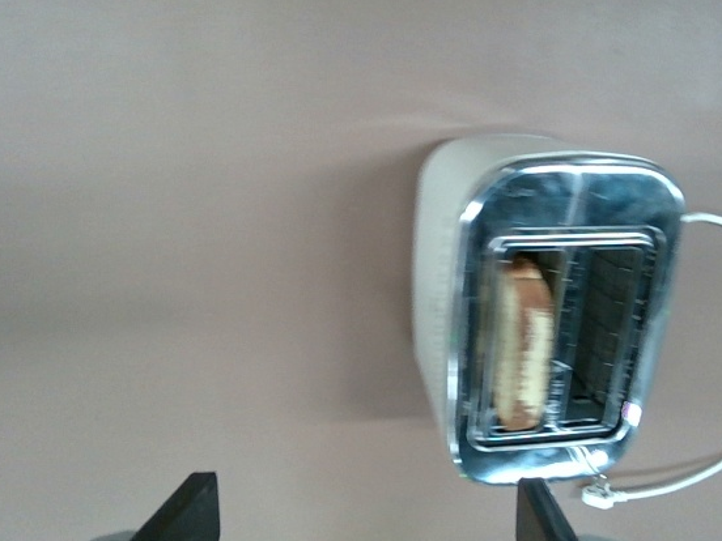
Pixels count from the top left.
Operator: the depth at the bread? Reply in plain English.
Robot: It's roughly 29.5 cm from the lens.
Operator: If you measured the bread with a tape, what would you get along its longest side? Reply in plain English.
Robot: close to 11.0 cm
